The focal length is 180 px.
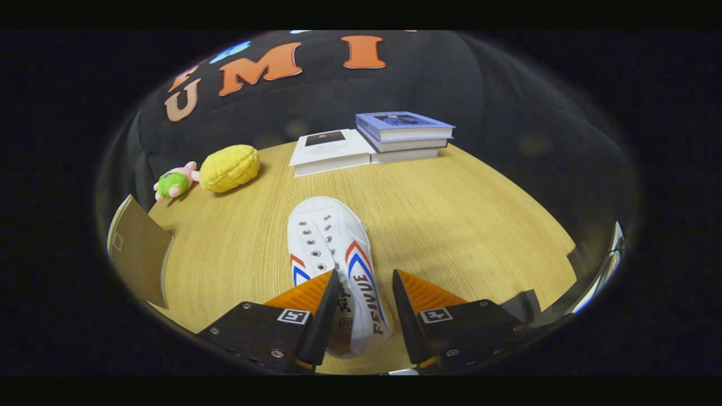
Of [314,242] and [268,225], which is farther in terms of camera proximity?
[268,225]

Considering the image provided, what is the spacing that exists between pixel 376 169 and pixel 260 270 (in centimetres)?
29.2

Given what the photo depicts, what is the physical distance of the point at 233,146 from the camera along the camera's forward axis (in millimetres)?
311

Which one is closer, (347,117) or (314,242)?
(314,242)

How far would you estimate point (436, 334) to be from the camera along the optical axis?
0.174 ft

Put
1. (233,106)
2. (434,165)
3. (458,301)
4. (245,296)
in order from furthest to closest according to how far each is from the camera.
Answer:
(233,106) > (434,165) > (245,296) > (458,301)

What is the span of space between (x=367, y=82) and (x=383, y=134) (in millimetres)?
396

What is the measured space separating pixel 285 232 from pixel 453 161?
39.2cm

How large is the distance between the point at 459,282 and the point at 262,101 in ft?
2.598

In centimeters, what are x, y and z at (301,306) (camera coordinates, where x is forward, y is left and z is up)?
(8.6, 3.6, -6.2)

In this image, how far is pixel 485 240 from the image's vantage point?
19.7 cm

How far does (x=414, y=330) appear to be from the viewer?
0.066 metres

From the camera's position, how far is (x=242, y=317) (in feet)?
0.187

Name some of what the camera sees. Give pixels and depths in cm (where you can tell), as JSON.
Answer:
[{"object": "brown cardboard panel", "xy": [139, 256]}, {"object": "yellow plush", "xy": [229, 167], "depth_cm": 29.5}, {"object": "wooden table", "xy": [462, 226], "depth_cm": 22.3}, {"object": "white canvas shoe", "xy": [330, 237], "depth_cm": 17.8}]

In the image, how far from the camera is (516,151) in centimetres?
50.6

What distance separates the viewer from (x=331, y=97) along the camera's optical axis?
1.771ft

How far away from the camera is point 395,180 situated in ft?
1.069

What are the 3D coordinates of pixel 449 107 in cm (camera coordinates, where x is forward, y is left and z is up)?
(60.4, -35.1, 49.8)
